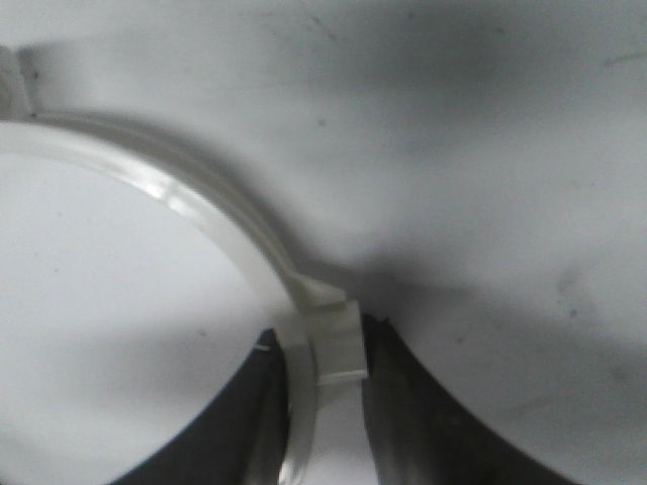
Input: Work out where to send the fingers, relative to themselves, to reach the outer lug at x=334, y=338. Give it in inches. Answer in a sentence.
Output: You'd move 0.0 in right, 0.3 in up and 0.0 in back.
